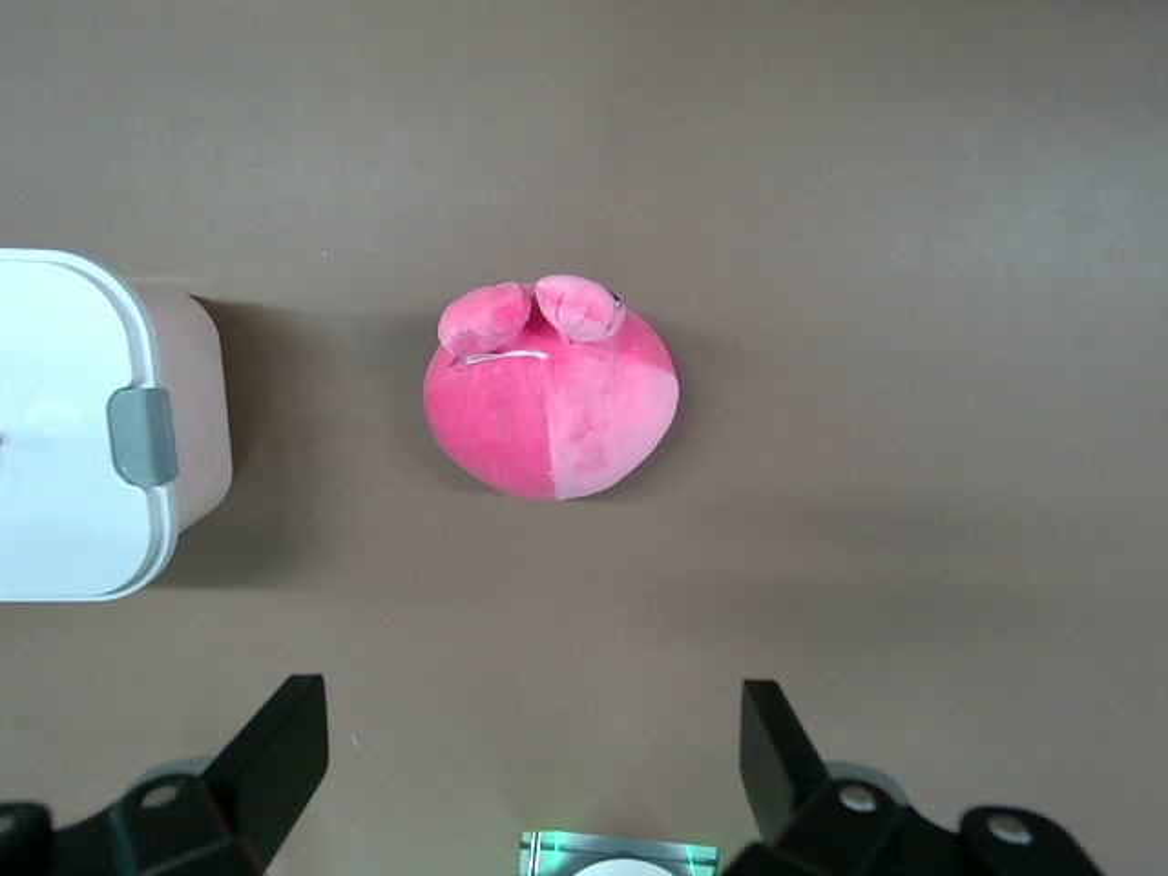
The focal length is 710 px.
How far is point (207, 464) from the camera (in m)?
0.551
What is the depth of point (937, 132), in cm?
55.5
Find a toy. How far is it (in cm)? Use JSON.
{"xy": [553, 393], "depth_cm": 46.1}
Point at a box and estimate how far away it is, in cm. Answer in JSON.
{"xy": [66, 418], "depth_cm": 44.8}
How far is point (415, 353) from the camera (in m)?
0.598
